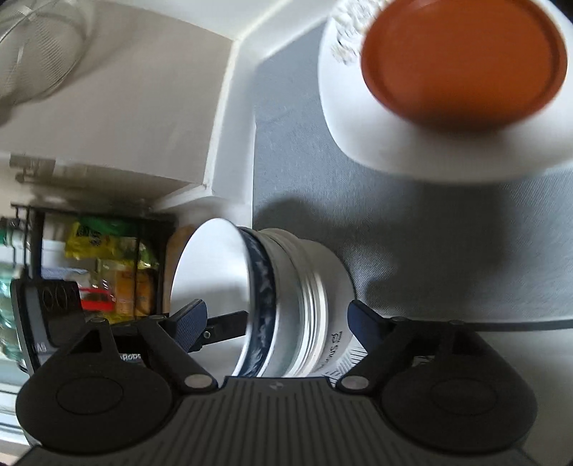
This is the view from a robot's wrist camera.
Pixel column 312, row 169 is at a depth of 23.1 centimetres.
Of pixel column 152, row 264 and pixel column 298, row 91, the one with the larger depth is pixel column 152, row 264.
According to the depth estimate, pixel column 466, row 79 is 11.2 centimetres from the camera.
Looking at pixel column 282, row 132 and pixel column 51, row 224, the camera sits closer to pixel column 282, row 132.
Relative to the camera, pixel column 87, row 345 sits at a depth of 6.7 centimetres.
